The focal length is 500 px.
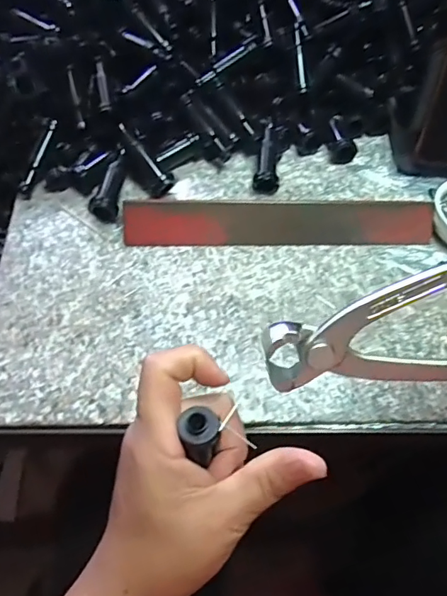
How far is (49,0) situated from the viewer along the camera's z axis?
0.48 metres

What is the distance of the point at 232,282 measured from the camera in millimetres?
406

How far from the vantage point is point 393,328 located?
1.287ft

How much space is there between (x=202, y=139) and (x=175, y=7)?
13.2cm

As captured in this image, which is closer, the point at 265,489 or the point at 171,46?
the point at 265,489

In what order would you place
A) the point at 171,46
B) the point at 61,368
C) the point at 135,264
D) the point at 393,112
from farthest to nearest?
the point at 393,112, the point at 171,46, the point at 135,264, the point at 61,368

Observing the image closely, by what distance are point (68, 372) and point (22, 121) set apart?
9.43 inches

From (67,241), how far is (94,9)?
22.8cm

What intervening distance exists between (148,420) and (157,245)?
0.22 meters

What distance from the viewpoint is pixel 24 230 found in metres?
0.42

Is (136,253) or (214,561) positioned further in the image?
(136,253)

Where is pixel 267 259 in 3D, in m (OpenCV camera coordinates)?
(0.037, -0.032, 0.422)

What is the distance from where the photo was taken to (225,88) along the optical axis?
46.4cm

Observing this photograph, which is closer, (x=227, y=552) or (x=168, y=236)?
(x=227, y=552)

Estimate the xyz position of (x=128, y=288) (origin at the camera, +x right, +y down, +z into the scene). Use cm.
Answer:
(-7.5, -0.7, 39.7)

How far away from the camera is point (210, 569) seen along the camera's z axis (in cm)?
22.5

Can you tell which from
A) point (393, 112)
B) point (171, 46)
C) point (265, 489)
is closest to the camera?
point (265, 489)

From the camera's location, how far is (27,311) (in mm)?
381

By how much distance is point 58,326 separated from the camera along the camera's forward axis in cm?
37.6

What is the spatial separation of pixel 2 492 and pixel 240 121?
0.80 metres

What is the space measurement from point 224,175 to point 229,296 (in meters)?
0.13

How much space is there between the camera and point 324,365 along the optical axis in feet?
0.74

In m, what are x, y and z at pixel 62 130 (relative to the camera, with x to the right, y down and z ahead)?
(-0.147, -0.152, 0.467)
